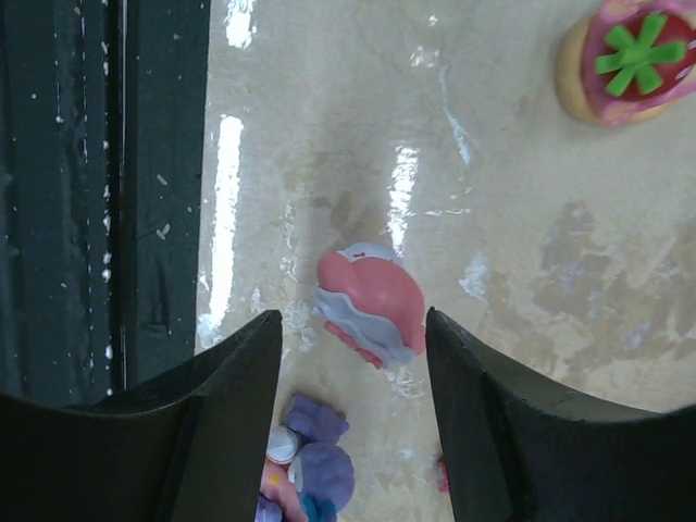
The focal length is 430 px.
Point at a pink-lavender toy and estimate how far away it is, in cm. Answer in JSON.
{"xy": [373, 305], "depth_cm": 16.0}
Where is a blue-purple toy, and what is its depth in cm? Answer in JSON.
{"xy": [315, 473], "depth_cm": 19.1}
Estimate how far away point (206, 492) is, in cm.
7.5
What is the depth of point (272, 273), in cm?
21.4
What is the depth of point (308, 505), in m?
0.187
